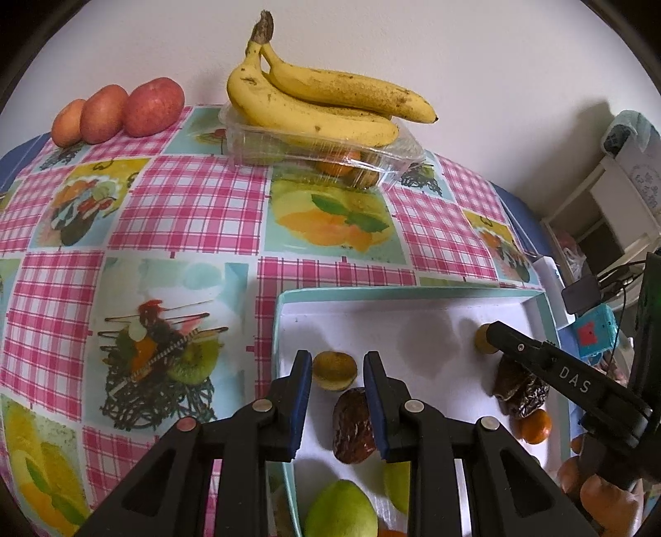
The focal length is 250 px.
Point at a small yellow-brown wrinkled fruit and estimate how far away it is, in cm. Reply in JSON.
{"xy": [334, 370], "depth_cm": 12.7}
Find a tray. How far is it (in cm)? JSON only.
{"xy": [421, 331], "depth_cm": 18.3}
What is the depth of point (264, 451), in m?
0.063
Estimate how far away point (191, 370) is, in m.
0.128
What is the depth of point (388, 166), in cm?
21.2
